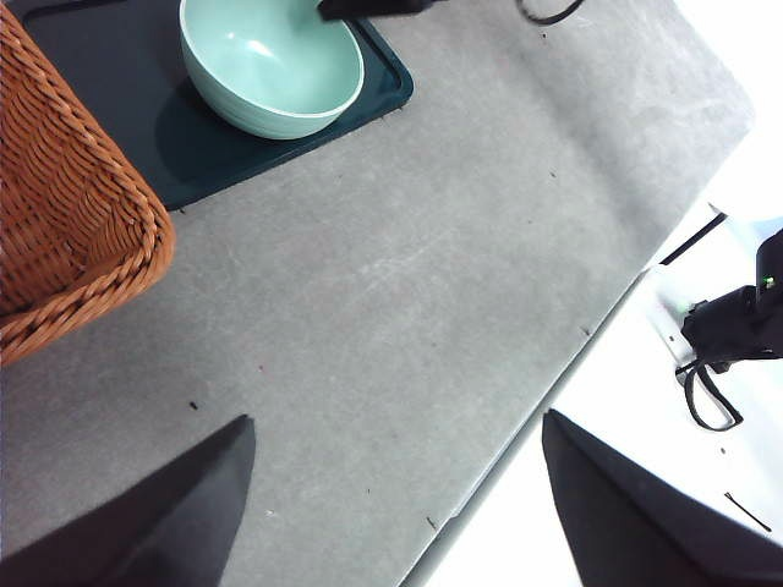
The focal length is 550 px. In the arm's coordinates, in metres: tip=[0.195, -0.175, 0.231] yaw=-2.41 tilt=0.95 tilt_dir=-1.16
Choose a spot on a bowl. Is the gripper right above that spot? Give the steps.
Bowl: pixel (270, 66)
Spot straight below the gripper: (241, 537)
Error right in the picture ≈ -0.025 m (measured parallel to the ground, though from here the point appears right of the landing spot)
Error up in the picture ≈ 0.325 m
Picture right, in the arm's axes = (cos(yaw), sin(yaw)) = (cos(-2.41), sin(-2.41)) = (-0.744, -0.668)
Picture up, in the arm's axes = (-sin(yaw), cos(yaw)) = (0.668, -0.744)
Move = error right · picture right + error up · picture up = -0.025 · (-0.744, -0.668) + 0.325 · (0.668, -0.744) = (0.236, -0.225) m
New position = tip + move = (0.195, -0.175) + (0.236, -0.225) = (0.431, -0.400) m
Length of the move = √(0.236² + (-0.225)²) = 0.326 m
Lined up (within 0.02 m)? 0.326 ≥ 0.02, so no
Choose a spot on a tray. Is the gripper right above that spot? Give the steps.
Tray: pixel (110, 61)
Spot straight below the gripper: (241, 537)
Error right in the picture ≈ -0.125 m
Error up in the picture ≈ 0.279 m
Picture right, in the arm's axes = (cos(yaw), sin(yaw)) = (cos(-2.41), sin(-2.41)) = (-0.744, -0.668)
Picture up, in the arm's axes = (-sin(yaw), cos(yaw)) = (0.668, -0.744)
Move = error right · picture right + error up · picture up = -0.125 · (-0.744, -0.668) + 0.279 · (0.668, -0.744) = (0.279, -0.124) m
New position = tip + move = (0.195, -0.175) + (0.279, -0.124) = (0.474, -0.299) m
Length of the move = √(0.279² + (-0.124)²) = 0.305 m
Lined up (within 0.02 m)? 0.305 ≥ 0.02, so no
